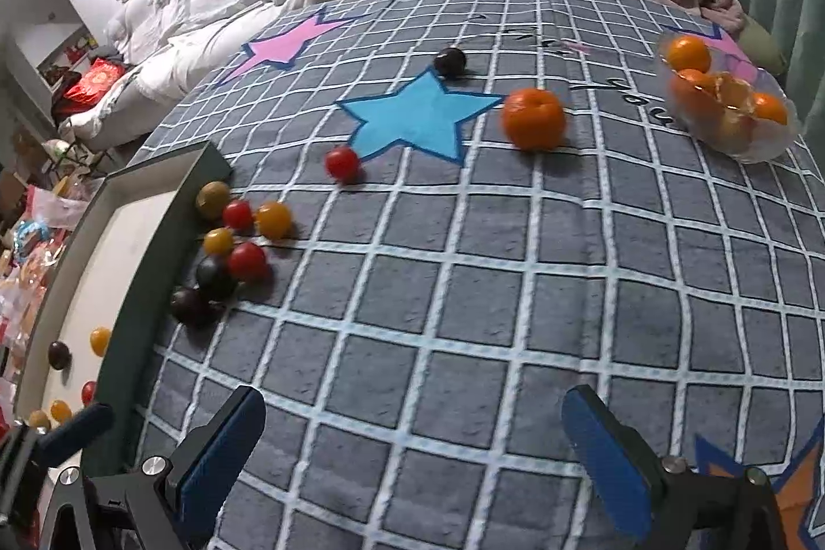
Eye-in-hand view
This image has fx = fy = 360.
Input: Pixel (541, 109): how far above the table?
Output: 28mm
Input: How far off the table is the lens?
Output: 143mm
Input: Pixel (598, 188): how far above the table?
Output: 0mm
